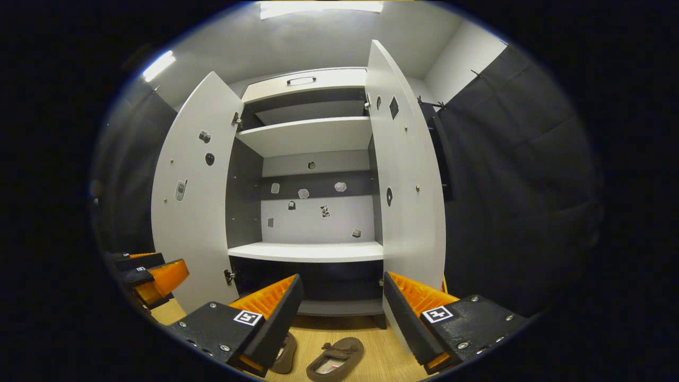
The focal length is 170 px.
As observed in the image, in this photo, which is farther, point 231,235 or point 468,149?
point 468,149

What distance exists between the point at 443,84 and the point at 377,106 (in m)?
1.63

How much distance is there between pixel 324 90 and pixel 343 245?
64.6 centimetres

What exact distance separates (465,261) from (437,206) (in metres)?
0.86

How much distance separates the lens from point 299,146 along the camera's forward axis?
0.68 m

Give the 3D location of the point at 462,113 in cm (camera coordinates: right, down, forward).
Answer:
(77.5, -58.9, 73.9)

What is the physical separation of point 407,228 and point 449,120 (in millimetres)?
1094

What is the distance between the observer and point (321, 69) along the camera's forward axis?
0.51 meters

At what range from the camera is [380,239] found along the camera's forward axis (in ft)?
1.89

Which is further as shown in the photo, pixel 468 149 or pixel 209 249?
pixel 468 149

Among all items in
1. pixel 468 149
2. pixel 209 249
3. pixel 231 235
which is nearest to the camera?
pixel 209 249

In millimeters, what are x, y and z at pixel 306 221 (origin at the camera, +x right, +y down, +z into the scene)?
(-145, 129, 714)

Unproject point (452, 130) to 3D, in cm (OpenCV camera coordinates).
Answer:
(73.4, -48.0, 85.9)

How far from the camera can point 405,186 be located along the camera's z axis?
0.26 m

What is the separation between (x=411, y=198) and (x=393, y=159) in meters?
0.11

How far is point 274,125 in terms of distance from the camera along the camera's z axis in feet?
1.62

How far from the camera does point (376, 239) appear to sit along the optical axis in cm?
63.4

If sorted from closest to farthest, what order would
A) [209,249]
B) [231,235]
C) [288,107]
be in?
[209,249], [231,235], [288,107]

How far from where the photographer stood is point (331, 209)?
71.9 cm

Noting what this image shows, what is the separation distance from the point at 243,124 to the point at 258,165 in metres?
0.24

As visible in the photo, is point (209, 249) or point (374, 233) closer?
point (209, 249)

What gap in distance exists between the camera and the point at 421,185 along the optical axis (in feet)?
0.65

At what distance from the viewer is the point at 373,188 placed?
683 millimetres
